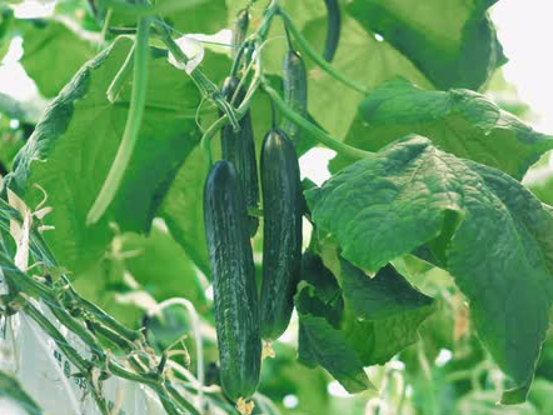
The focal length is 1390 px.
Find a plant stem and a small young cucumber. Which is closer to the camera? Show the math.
Plant stem: pixel (129, 125), depth ≈ 74.0 cm
Small young cucumber: pixel (232, 281), depth ≈ 100.7 cm
Depths: 74.0 < 100.7
Closer: plant stem
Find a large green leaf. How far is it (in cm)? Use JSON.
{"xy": [93, 153], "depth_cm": 120.2}
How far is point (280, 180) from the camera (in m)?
1.055
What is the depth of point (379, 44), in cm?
142.9
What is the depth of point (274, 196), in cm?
105.5
